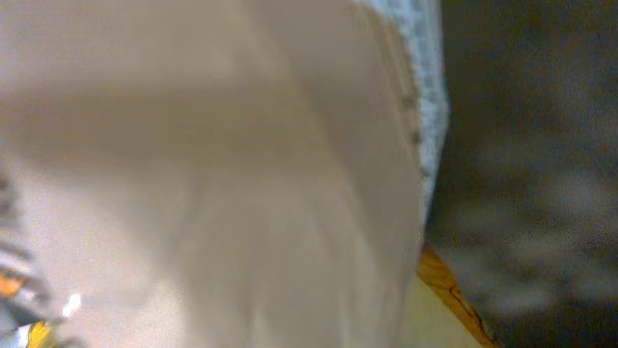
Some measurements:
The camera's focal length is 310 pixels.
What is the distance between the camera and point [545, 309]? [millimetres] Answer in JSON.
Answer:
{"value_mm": 170}
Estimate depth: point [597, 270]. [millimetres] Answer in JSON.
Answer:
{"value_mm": 162}
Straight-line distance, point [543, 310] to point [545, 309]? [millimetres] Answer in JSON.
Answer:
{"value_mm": 1}
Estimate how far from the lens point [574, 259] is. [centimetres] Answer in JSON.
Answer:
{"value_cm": 16.1}
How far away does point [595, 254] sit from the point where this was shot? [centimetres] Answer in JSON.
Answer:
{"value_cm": 15.9}
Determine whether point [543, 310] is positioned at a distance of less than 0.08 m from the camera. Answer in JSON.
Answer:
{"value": false}
